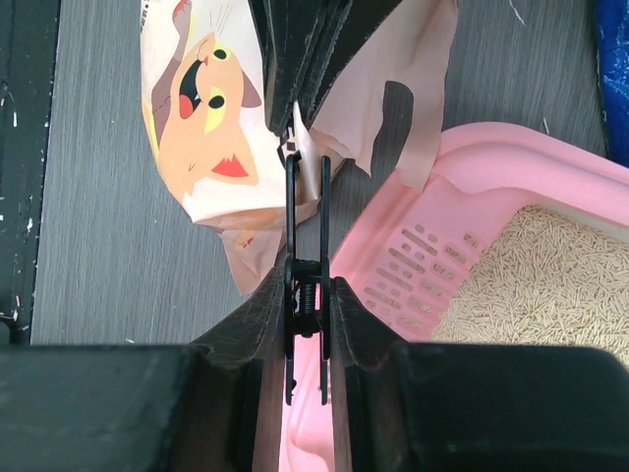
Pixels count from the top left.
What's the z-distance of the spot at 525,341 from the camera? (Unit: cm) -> approx. 30.6 centimetres
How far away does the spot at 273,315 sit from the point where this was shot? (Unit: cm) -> approx. 10.1 centimetres
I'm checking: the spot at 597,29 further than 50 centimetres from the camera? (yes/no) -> no
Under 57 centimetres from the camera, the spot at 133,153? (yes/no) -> yes
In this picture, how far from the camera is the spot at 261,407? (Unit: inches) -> approx. 2.4 inches
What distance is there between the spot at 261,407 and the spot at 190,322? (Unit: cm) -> approx. 29.9 centimetres
